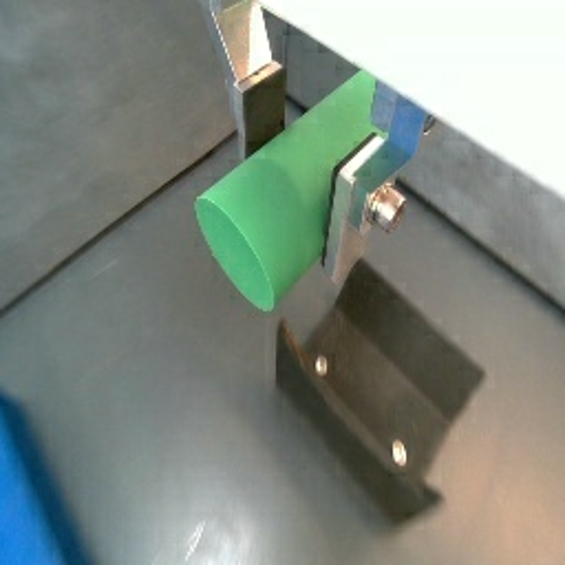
Prompt: Which lies at a shorter distance from the camera: the point at column 122, row 446 or the point at column 232, row 327?
Response: the point at column 122, row 446

Prompt: Give the 3D distance separating the point at column 54, row 371 and the point at column 239, row 407. Report lengths in cm.
Response: 16.0 cm

Prompt: Kindly provide the distance between the point at column 217, row 193 and the point at column 122, row 446. Report lengths in cm.
Response: 20.4 cm

Prompt: I wonder if the point at column 468, row 215 is further away from the camera than the point at column 239, row 407.
Response: yes

Prompt: How far does the point at column 186, row 312 lie from the point of view of this shot? Report lengths in cm.
Response: 31.7 cm

Prompt: 6 cm: is the point at column 217, row 193 farther than that from the camera?
Response: yes

Prompt: What depth does the camera see the point at column 54, row 371 at? Report lengths in cm.
Response: 28.9 cm

Prompt: Roughly how far is the point at column 468, row 215 from the point at column 186, row 312 in the actual scene? Report lengths in cm.
Response: 29.1 cm

